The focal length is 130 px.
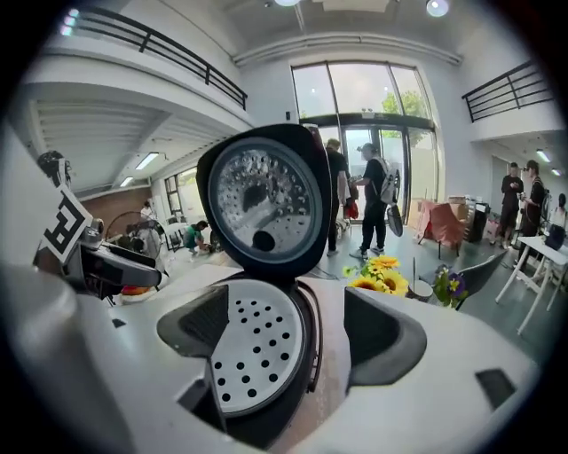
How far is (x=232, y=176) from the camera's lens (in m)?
0.22

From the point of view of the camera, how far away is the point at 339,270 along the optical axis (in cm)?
164.2

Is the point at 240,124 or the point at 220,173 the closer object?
the point at 220,173

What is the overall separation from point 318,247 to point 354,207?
9.273 ft

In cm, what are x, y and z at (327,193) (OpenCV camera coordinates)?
(5.7, -4.1, 17.2)

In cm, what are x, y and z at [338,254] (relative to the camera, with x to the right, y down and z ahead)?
(85.6, 48.4, 199.6)

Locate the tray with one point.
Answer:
(253, 355)

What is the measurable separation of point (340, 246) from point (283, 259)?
225.7cm

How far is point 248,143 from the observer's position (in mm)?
182

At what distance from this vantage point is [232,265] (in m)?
2.38

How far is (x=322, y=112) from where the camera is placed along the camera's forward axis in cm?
253.1

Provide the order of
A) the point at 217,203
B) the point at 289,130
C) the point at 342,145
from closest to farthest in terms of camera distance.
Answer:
the point at 289,130
the point at 217,203
the point at 342,145

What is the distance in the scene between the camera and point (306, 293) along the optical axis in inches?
10.00

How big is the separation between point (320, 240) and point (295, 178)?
102mm

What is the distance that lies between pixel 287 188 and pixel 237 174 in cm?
9.6

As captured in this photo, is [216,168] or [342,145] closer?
[216,168]

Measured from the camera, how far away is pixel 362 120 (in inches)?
92.74

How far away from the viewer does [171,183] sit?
172.97 inches
